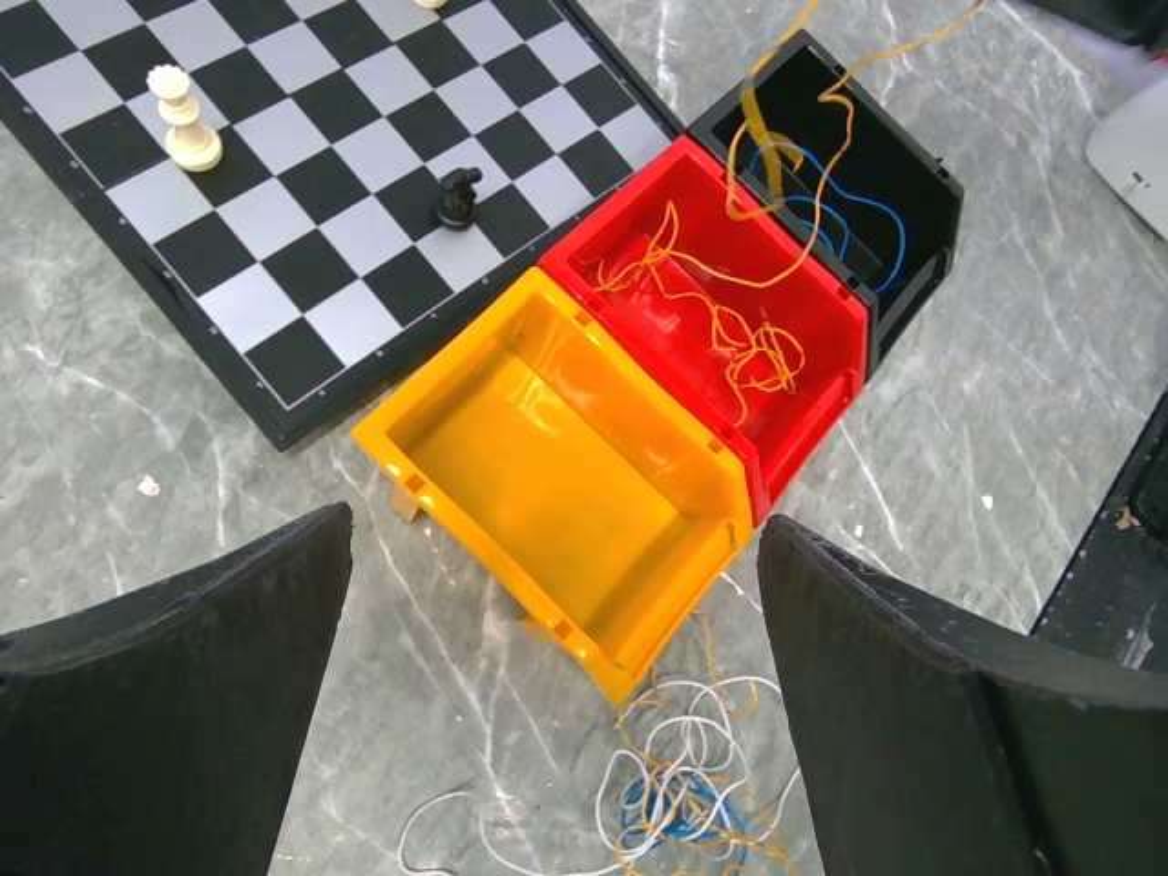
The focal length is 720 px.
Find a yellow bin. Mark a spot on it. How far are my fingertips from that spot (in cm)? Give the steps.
Where the fingertips would meet: pixel (553, 527), depth ≈ 14.9 cm
Yellow bin: pixel (603, 502), depth ≈ 40.3 cm
Ahead = object depth - fingertip depth = 40.3 - 14.9 = 25.4 cm
Right of the fingertips ≈ 1.8 cm
Down from the fingertips ≈ 1.6 cm
Distance = √(ahead² + right² + down²) = √(25.4² + 1.8² + 1.6²) = 25.5 cm
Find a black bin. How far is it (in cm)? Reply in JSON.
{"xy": [886, 168], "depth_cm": 44.8}
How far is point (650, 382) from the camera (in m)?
0.344
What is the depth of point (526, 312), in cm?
35.1
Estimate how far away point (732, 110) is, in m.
0.398
